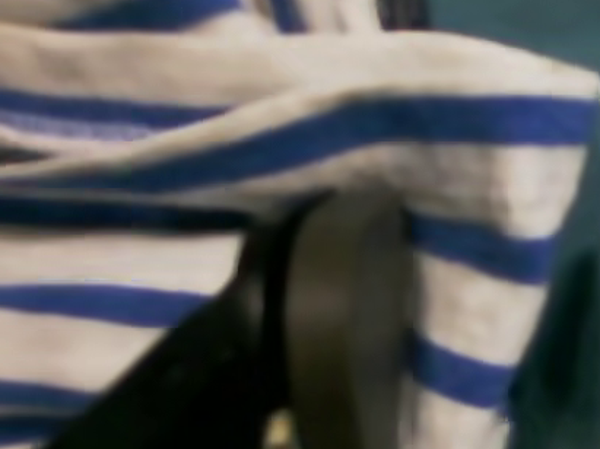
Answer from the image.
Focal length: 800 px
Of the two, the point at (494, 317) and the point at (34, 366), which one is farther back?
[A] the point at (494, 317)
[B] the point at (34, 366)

[B]

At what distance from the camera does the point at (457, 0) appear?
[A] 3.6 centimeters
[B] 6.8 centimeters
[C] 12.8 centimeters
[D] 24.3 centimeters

[C]

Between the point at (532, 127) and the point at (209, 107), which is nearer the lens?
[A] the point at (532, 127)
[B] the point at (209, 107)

[A]

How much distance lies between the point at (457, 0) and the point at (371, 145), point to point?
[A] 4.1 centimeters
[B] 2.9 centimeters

[A]

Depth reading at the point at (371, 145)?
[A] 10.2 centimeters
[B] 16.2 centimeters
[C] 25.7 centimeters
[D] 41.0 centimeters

[A]

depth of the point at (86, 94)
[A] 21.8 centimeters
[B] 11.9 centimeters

[B]

